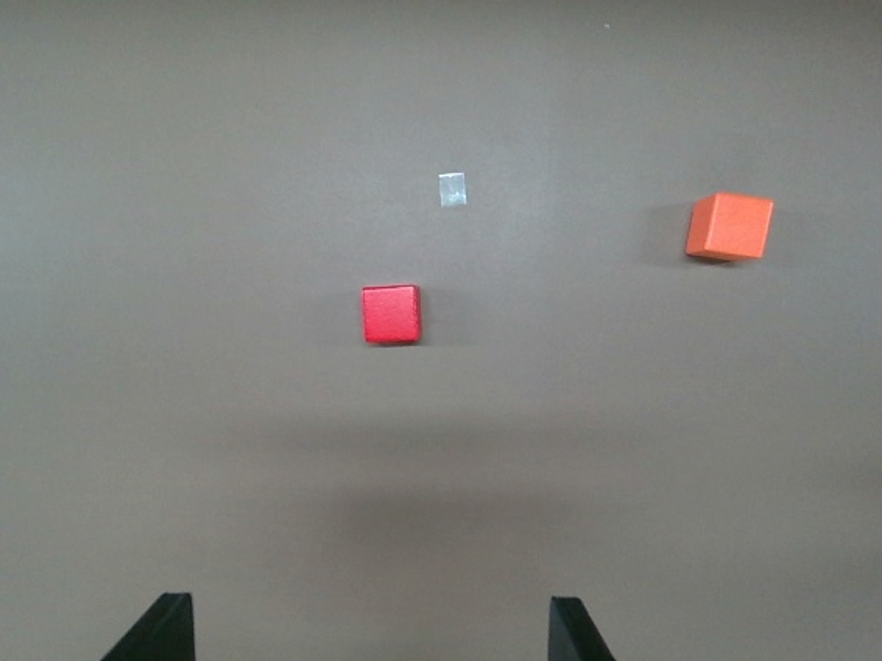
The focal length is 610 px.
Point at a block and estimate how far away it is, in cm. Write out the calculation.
Position in the image: (730, 225)
Edges: (725, 258), (733, 193)
Size in pixels = sqrt((733 - 725)^2 + (258 - 193)^2) = 65 px
Real size ≈ 5.3 cm
Depth = focal length * real size / size in pixels = 610 * 5.3 / 65 = 49.7 cm
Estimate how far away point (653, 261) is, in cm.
56.0
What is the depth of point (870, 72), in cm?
52.3
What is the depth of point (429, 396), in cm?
59.4
